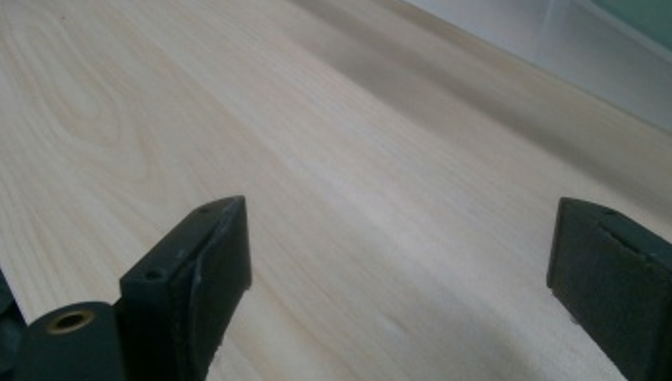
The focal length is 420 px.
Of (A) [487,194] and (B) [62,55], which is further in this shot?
(B) [62,55]

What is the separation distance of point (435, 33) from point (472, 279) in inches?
4.74

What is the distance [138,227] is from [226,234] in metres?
0.104

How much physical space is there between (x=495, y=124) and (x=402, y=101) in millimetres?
40

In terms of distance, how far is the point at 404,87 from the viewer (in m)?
0.185

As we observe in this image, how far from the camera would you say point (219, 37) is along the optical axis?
22.3cm

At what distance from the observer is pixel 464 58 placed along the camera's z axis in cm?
18.8

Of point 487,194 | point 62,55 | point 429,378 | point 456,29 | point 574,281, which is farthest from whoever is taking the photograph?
point 62,55

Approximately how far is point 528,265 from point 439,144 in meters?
0.058

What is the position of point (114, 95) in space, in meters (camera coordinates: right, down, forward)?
(-0.110, -0.047, 0.214)

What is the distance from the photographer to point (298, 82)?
7.76 inches

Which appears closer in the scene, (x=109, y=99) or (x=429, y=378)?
(x=429, y=378)

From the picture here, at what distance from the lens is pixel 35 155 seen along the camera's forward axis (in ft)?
0.664

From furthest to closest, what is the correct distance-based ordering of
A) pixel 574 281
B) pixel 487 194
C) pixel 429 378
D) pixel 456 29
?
pixel 456 29 > pixel 487 194 > pixel 429 378 > pixel 574 281

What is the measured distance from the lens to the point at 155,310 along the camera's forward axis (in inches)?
2.59

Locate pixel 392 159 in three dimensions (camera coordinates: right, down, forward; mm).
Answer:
(23, -12, 168)

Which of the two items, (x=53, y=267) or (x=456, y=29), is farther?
(x=456, y=29)

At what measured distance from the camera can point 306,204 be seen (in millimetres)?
165

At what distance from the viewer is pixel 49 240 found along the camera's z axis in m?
0.176

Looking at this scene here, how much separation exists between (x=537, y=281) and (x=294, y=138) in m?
0.110

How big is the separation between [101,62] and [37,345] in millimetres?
209

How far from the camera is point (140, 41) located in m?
0.233

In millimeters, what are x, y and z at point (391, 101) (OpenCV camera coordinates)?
(24, -39, 182)
